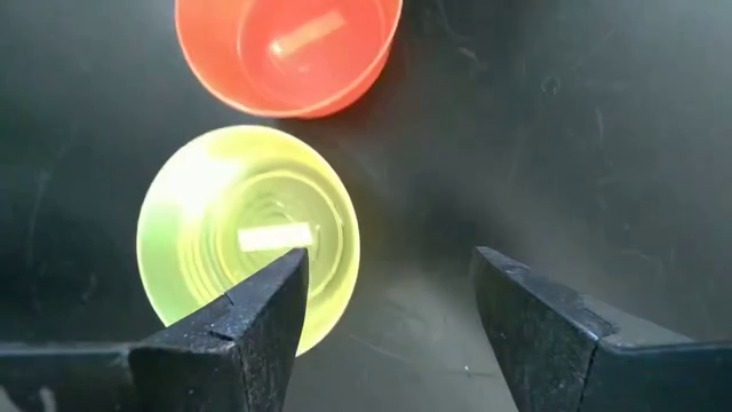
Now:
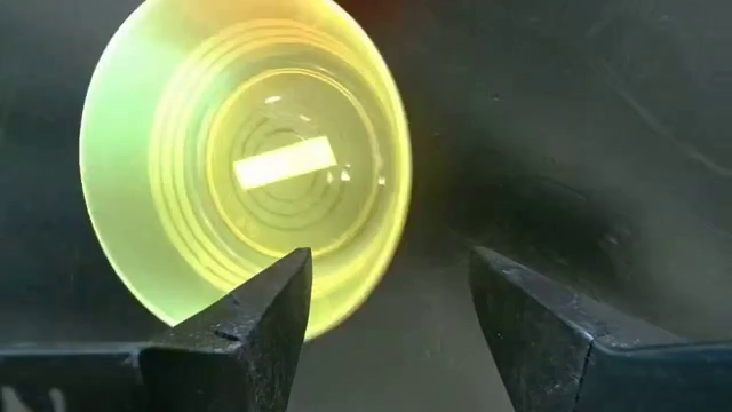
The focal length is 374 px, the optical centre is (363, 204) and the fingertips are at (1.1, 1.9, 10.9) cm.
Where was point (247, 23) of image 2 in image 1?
[260, 146]
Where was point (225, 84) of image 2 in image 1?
[239, 177]
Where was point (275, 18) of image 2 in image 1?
[276, 146]
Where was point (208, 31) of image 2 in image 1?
[238, 149]
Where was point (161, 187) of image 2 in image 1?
[184, 245]
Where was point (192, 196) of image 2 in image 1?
[204, 252]
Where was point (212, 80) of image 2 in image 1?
[231, 175]
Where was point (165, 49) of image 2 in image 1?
[208, 157]
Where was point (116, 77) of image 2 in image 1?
[173, 172]
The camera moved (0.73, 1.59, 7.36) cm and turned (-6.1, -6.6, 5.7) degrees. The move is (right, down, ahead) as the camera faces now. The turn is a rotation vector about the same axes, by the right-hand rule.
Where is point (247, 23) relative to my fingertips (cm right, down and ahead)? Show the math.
Same point in image 1: (260, 146)
Lens distortion: small
Corrected for the turn = (260, 146) rotated by (6.1, 6.6, -5.7) degrees = (296, 115)
Shift in y = 115 − 23 = 92 px
Pixels from centre = 115 − 204 = -89 px
Depth = (focal length × move down − pixels from centre × move ahead) / shift = (374 × 1.59 − (-89) × 7.36) / 92 = (594.66 − (-655.04)) / 92 = 1249.7 / 92 = 13.6 cm
Right of the camera = (x − centre x) × depth / focal length = (247 − 363) × 13.6 / 374 = -4.2 cm
Down from the camera = (y − centre y) × depth / focal length = (23 − 204) × 13.6 / 374 = -6.6 cm
From the fingertips = (right, down, depth) − fingertips = (-4.2, -6.6, 13.6) − (1.1, 1.9, 10.9) = (-5.3, -8.5, 2.7) cm
Between the fingers? no
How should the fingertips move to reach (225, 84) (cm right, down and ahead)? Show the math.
Same point in image 1: (239, 177)
Lens distortion: small
Corrected for the turn = (239, 177) rotated by (6.1, 6.6, -5.7) degrees = (280, 148)
Shift in y = 148 − 84 = 64 px
Pixels from centre = 148 − 204 = -56 px
Depth = (focal length × move down − pixels from centre × move ahead) / shift = (374 × 1.59 − (-56) × 7.36) / 64 = (594.66 − (-412.16)) / 64 = 1006.82 / 64 = 15.7 cm
Right of the camera = (x − centre x) × depth / focal length = (225 − 363) × 15.7 / 374 = -5.8 cm
Down from the camera = (y − centre y) × depth / focal length = (84 − 204) × 15.7 / 374 = -5.0 cm
From the fingertips = (right, down, depth) − fingertips = (-5.8, -5.0, 15.7) − (1.1, 1.9, 10.9) = (-6.9, -6.9, 4.8) cm
Between the fingers? no
